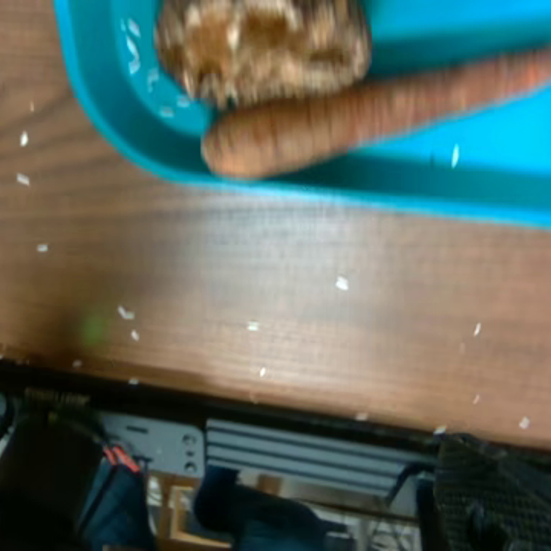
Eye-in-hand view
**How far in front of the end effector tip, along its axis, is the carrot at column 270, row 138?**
Close to 10.2 centimetres.

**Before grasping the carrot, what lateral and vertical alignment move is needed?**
Just 2.4 centimetres right and 4.0 centimetres up.

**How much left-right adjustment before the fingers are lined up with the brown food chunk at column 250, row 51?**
That's 1.6 centimetres right.

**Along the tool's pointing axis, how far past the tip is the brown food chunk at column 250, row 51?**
Approx. 10.1 centimetres.

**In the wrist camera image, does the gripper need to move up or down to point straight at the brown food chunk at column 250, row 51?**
Up from the camera's view.

